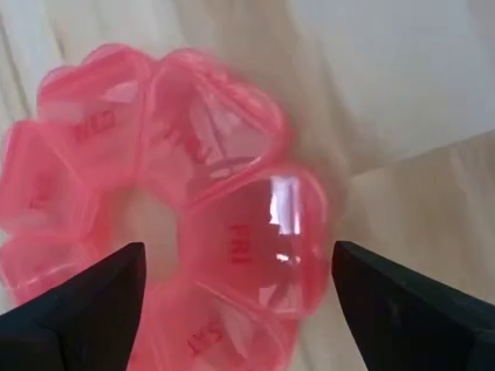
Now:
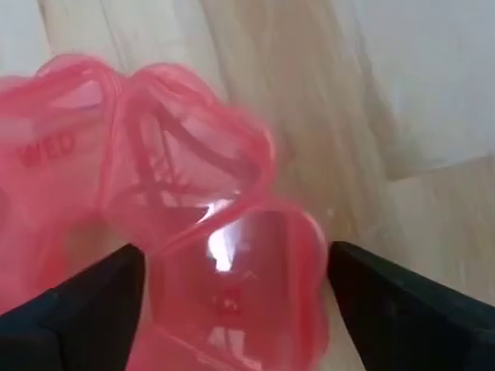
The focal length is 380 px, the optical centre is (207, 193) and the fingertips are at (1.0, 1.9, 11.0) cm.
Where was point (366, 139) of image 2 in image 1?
[334, 141]
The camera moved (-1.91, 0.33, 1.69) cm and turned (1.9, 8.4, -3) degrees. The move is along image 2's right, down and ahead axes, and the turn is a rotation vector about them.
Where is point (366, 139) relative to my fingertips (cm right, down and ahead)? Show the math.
In image 1: (334, 141)
Lens distortion: small
Without the rotation = (334, 141) rotated by (-1.9, -8.4, 3) degrees = (276, 160)
Disparity in x = 276 - 366 = -90 px
Pixels from centre = 276 - 207 = 69 px
Depth = (focal length × move right - pixels from centre × move ahead) / disparity = (380 × (-1.91) - 69 × 1.69) / (-90) = (-725.8 - 116.61) / (-90) = -842.41 / (-90) = 9.4 cm
Right of the camera = (x - centre x) × depth / focal length = (366 - 207) × 9.4 / 380 = 3.9 cm
Down from the camera = (y - centre y) × depth / focal length = (139 - 193) × 9.4 / 380 = -1.3 cm
Offset = (right, down, depth) - fingertips = (3.9, -1.3, 9.4) - (1.0, 1.9, 11.0) = (2.9, -3.2, -1.6) cm
Between the fingers? no
